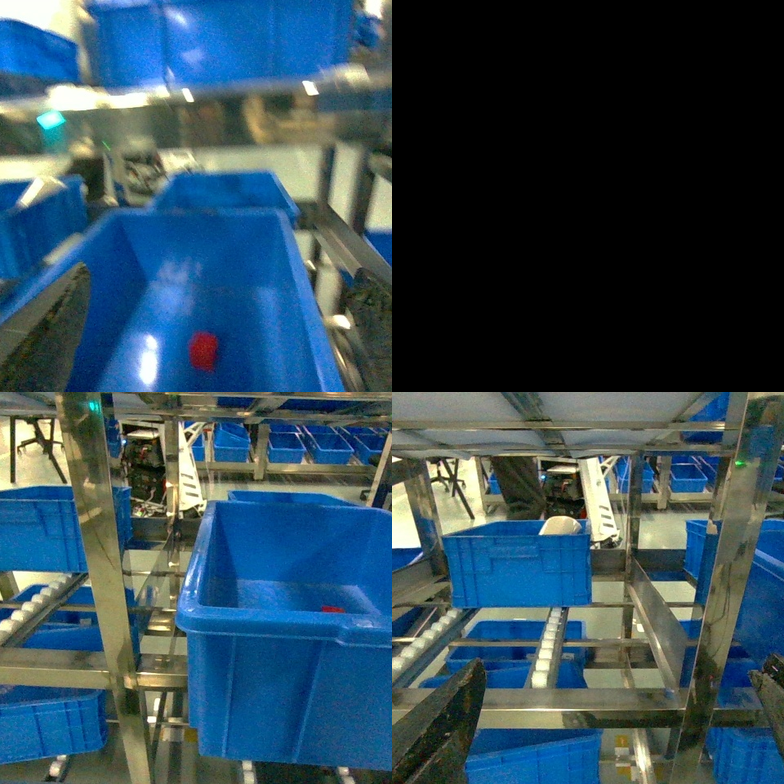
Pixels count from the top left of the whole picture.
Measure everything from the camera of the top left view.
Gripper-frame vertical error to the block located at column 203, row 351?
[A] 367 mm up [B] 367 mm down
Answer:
[B]
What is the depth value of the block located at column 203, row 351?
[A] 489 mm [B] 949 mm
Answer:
[A]
